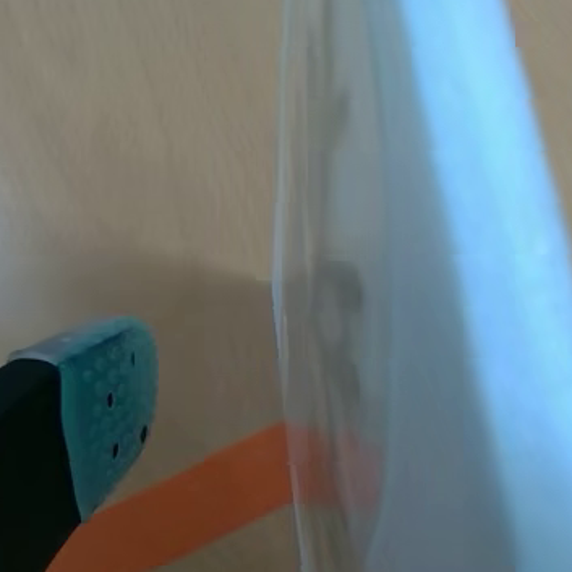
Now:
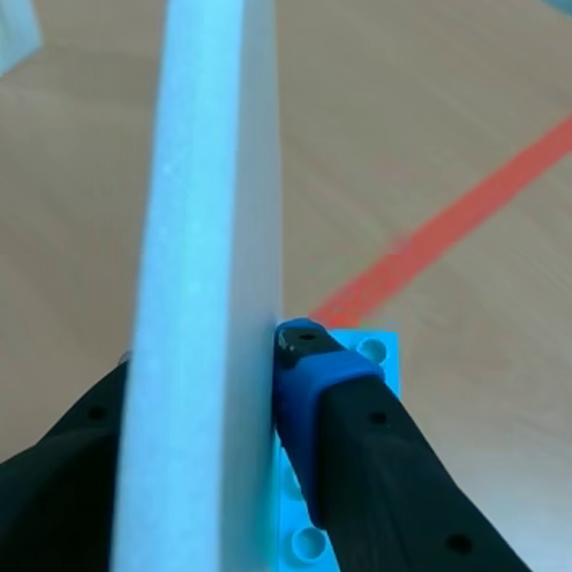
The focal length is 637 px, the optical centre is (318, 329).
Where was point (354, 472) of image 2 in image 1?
on the gripper
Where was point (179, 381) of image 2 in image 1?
moved
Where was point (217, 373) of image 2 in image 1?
moved
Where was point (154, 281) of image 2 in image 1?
moved
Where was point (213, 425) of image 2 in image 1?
moved
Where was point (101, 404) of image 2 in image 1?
on the gripper
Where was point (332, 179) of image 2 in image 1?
out of view
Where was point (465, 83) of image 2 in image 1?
out of view
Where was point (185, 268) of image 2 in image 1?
moved
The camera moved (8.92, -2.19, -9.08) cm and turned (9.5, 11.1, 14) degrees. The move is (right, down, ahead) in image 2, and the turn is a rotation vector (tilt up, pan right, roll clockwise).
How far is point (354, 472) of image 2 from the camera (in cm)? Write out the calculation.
Same point in image 1: it moves with the camera, so can't triangulate
Depth ~ 8.8 cm
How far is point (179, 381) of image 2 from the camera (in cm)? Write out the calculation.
Same point in image 1: it moved, so can't triangulate
Depth ~ 6.5 cm
